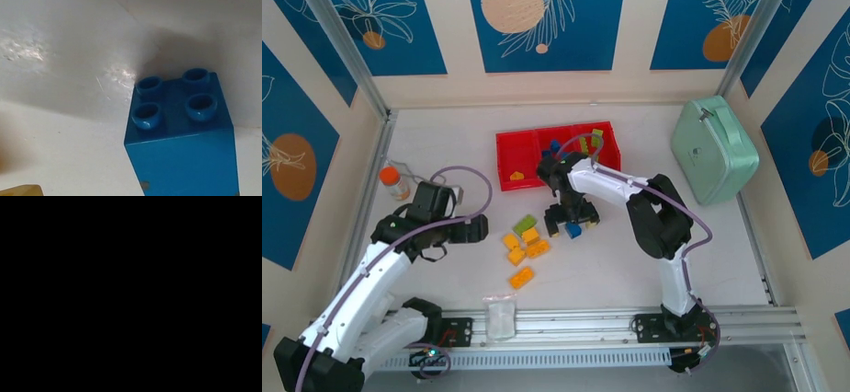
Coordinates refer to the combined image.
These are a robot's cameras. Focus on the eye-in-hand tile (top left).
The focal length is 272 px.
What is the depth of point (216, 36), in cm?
9.1
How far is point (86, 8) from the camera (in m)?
0.086
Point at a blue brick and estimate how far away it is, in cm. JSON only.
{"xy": [182, 144], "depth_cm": 8.0}
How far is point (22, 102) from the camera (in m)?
0.107
